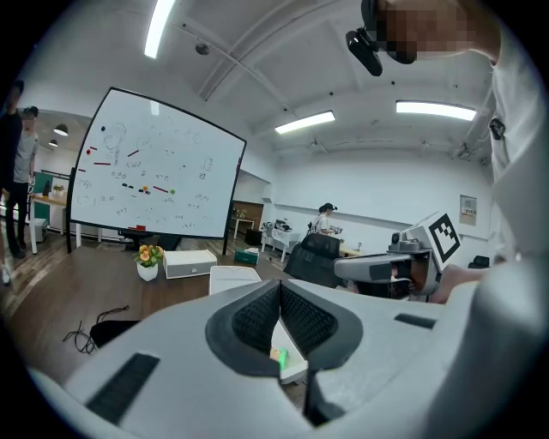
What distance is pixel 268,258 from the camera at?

~3.20 m.

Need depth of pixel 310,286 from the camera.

~0.09 m.

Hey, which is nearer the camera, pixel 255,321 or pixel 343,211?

Pixel 255,321.

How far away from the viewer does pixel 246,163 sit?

~3.35 m.

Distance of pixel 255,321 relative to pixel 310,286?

~0.05 m.

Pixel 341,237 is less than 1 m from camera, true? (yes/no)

No.

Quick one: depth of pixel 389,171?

~2.16 m.

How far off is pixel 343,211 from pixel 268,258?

~2.15 m.

